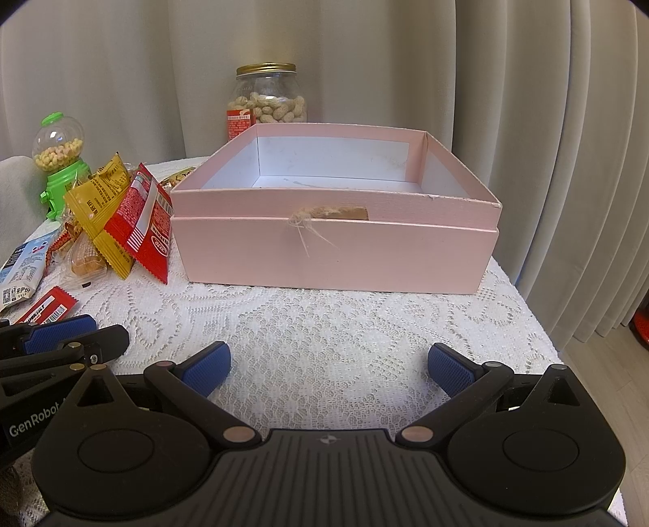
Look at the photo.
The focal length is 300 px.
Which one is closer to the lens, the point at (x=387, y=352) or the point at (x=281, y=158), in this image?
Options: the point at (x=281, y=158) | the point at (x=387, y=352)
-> the point at (x=387, y=352)
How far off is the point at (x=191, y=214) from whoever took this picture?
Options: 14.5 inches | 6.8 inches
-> 6.8 inches
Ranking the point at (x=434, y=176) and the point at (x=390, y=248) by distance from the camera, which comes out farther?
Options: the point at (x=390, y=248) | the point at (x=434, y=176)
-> the point at (x=434, y=176)
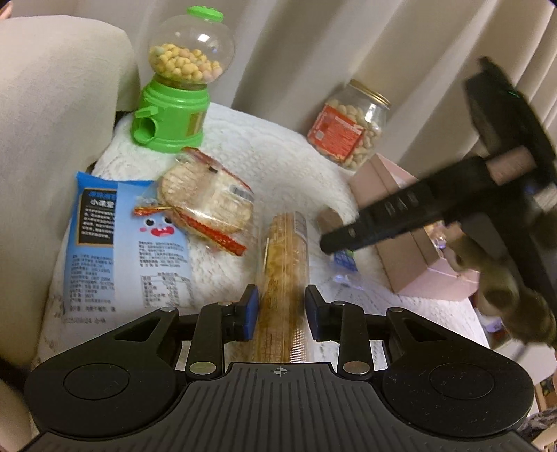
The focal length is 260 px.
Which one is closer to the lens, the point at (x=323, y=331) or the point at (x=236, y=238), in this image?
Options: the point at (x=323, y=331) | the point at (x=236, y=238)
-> the point at (x=323, y=331)
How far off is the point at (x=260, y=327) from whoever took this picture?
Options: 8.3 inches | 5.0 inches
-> 5.0 inches
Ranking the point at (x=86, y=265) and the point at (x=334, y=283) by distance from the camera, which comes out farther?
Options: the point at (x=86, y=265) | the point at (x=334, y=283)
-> the point at (x=334, y=283)
